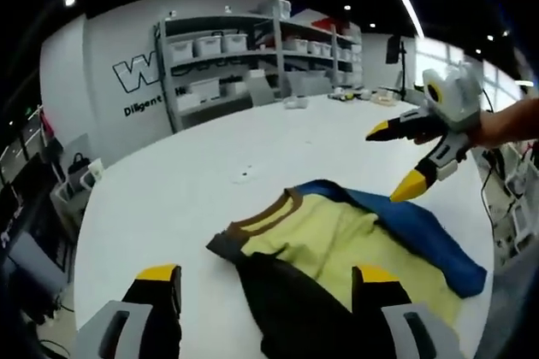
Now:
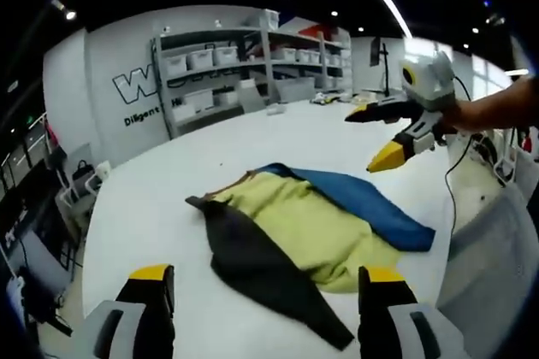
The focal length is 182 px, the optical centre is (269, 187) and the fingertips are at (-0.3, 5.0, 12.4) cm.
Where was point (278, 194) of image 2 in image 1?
[338, 231]
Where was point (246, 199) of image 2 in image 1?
[308, 249]
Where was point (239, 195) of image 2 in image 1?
[296, 243]
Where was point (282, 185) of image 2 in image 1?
[340, 217]
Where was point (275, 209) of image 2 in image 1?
[342, 259]
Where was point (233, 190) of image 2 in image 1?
[282, 229]
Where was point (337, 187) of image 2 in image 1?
[404, 222]
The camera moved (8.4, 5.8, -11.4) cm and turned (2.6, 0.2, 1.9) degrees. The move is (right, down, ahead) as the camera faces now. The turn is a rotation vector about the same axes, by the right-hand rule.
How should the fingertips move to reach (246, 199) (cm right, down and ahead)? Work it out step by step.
In image 1: (308, 249)
Lens distortion: small
Corrected for the turn = (308, 249) rotated by (-2.6, -0.2, -1.9) degrees = (310, 257)
Disparity in x = 310 − 246 = 64 px
Pixels from centre = 310 − 269 = 41 px
Depth = (focal length × move right − pixels from centre × move ahead) ÷ disparity = (182 × 8.4 − 41 × (-11.4)) ÷ 64 = (1528.8 − (-467.4)) ÷ 64 = 1996.2 ÷ 64 = 31.2 cm
Right of the camera = (x − centre x) × depth ÷ focal length = (246 − 269) × 31.2 ÷ 182 = -3.9 cm
Down from the camera = (y − centre y) × depth ÷ focal length = (199 − 187) × 31.2 ÷ 182 = 2.1 cm
From the fingertips = (right, down, depth) − fingertips = (-3.9, 2.1, 31.2) − (-0.3, 5.0, 12.4) = (-3.6, -2.9, 18.8) cm
Would the fingertips close on that exact spot? no
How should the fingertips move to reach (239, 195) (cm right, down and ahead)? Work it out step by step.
In image 1: (296, 243)
Lens distortion: small
Corrected for the turn = (296, 243) rotated by (-2.6, -0.2, -1.9) degrees = (298, 251)
Disparity in x = 298 − 239 = 59 px
Pixels from centre = 298 − 269 = 29 px
Depth = (focal length × move right − pixels from centre × move ahead) ÷ disparity = (182 × 8.4 − 29 × (-11.4)) ÷ 59 = (1528.8 − (-330.6)) ÷ 59 = 1859.4 ÷ 59 = 31.5 cm
Right of the camera = (x − centre x) × depth ÷ focal length = (239 − 269) × 31.5 ÷ 182 = -5.2 cm
Down from the camera = (y − centre y) × depth ÷ focal length = (195 − 187) × 31.5 ÷ 182 = 1.4 cm
From the fingertips = (right, down, depth) − fingertips = (-5.2, 1.4, 31.5) − (-0.3, 5.0, 12.4) = (-4.9, -3.6, 19.1) cm
Would the fingertips close on that exact spot? no
